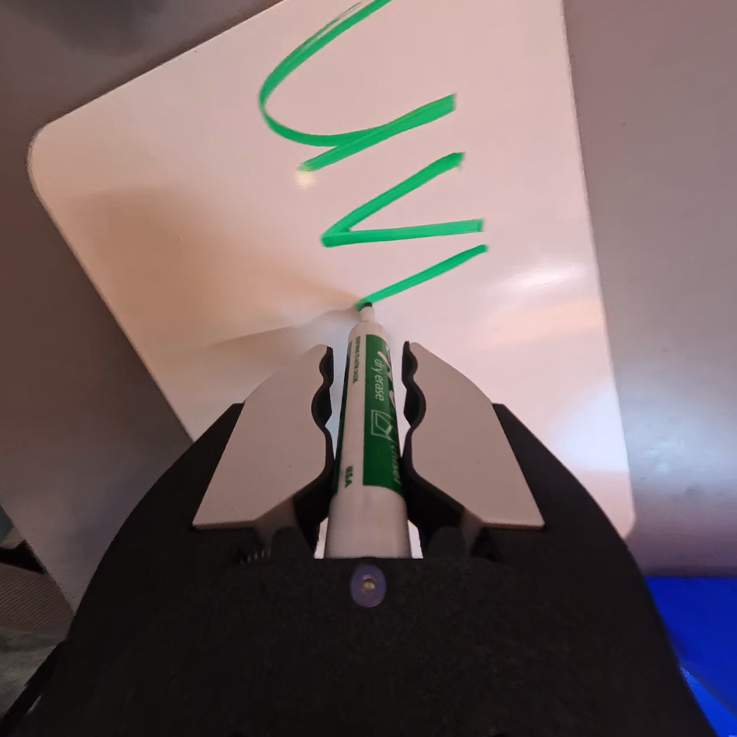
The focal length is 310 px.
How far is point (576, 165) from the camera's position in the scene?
0.14m

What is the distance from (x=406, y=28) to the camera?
0.12 metres

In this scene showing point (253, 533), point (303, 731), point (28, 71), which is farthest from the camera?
point (28, 71)

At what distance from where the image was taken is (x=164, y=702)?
0.04 meters

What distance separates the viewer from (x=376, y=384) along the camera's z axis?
0.10 meters

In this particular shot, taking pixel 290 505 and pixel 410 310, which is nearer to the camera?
pixel 290 505

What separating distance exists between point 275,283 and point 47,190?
0.350 feet

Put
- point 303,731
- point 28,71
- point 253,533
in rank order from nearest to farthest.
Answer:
point 303,731 < point 253,533 < point 28,71

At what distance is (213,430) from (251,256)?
0.10m

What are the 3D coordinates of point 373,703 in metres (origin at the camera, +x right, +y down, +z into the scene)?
(0.001, 0.042, 0.039)

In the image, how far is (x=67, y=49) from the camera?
0.12 m

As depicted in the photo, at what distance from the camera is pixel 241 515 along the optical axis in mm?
64

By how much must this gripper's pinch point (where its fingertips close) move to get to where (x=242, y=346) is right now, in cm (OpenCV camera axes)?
(-6.6, -0.3, 1.8)

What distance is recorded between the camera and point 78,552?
0.21 meters

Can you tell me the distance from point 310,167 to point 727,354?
232 millimetres

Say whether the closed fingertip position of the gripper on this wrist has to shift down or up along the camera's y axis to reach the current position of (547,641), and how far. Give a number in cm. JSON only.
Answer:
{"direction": "down", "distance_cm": 4.7}

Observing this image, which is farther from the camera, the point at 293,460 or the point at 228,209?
the point at 228,209

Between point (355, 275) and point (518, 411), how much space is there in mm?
116

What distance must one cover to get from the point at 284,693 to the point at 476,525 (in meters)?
0.04

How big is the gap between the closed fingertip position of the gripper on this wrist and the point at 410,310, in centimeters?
3.2

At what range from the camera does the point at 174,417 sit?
0.574 feet

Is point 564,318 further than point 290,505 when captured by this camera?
Yes

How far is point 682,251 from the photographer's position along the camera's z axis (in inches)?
5.81

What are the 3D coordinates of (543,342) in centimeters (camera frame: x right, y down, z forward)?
(9.1, -1.4, 16.1)

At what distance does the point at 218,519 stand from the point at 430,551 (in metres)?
0.04

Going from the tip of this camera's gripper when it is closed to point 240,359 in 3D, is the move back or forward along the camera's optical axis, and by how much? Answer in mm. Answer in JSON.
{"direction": "forward", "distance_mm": 20}

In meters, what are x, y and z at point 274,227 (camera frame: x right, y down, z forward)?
(-0.044, -0.066, 0.144)
